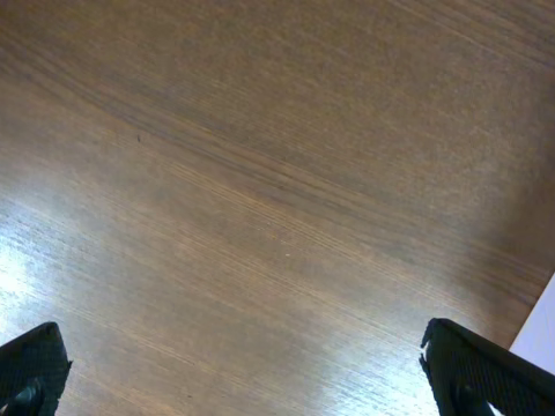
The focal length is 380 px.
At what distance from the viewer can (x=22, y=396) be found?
0.076 metres

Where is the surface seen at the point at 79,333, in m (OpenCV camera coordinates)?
(-0.184, 0.117, 0.334)

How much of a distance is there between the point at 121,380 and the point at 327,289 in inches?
8.33

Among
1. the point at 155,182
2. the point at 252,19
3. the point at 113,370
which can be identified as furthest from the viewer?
the point at 113,370

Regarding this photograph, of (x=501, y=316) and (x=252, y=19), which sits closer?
(x=252, y=19)

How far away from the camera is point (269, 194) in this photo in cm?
30.9

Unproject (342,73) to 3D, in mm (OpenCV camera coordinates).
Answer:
(50, -104, 292)

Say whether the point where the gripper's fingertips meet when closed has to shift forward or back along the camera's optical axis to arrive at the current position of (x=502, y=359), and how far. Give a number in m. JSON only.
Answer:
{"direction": "back", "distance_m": 0.022}

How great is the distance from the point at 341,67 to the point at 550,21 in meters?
0.150

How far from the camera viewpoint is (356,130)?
299mm

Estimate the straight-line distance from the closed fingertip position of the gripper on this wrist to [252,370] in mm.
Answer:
267

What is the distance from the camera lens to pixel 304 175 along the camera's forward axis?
1.004 feet

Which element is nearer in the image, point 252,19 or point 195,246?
point 252,19

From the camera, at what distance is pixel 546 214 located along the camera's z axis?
30.7 centimetres

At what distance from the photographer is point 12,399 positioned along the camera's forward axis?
7.3cm

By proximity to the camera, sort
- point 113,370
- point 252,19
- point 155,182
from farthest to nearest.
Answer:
point 113,370, point 155,182, point 252,19

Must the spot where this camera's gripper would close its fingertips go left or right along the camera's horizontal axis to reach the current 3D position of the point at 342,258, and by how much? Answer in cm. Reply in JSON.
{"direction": "right", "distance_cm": 6.2}

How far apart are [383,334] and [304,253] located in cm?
9.8

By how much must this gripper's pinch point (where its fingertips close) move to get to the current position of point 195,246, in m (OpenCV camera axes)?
(-0.062, -0.001, 0.223)

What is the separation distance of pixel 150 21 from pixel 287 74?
4.56 inches

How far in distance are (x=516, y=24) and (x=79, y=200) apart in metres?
0.369

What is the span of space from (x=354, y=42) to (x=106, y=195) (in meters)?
0.236

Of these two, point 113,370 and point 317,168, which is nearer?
point 317,168

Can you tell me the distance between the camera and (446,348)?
89 mm

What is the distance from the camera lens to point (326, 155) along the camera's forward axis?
303mm

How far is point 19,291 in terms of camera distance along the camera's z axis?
1.078ft

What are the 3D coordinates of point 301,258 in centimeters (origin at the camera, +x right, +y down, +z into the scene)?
(1.9, 4.2, 31.8)
